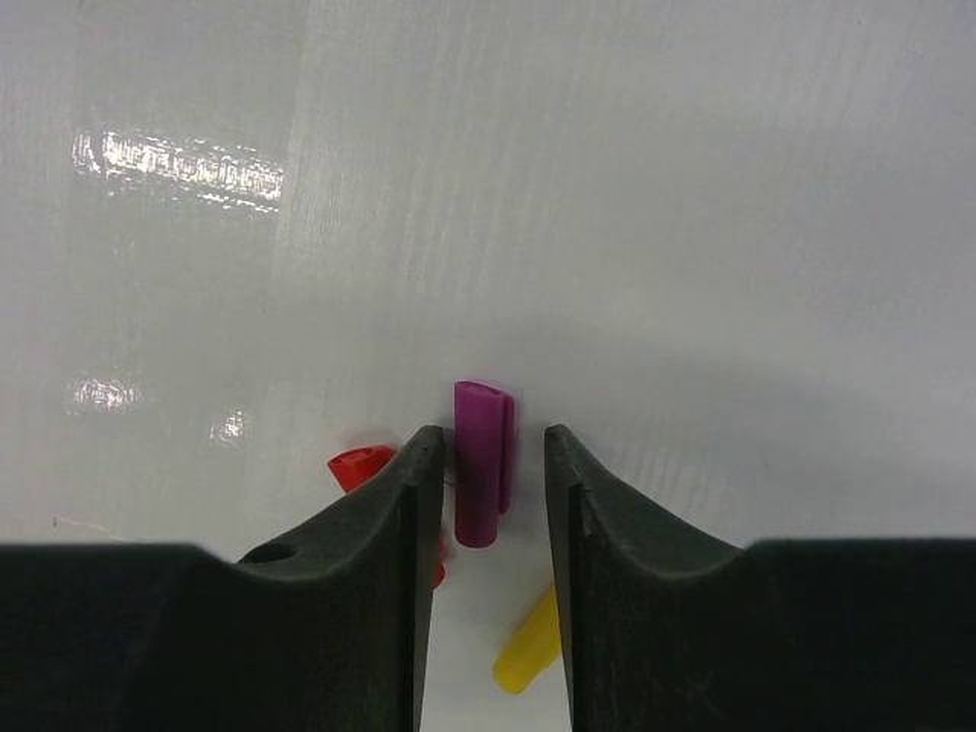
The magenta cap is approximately 0.6 inches in width.
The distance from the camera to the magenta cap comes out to 5.9 inches.
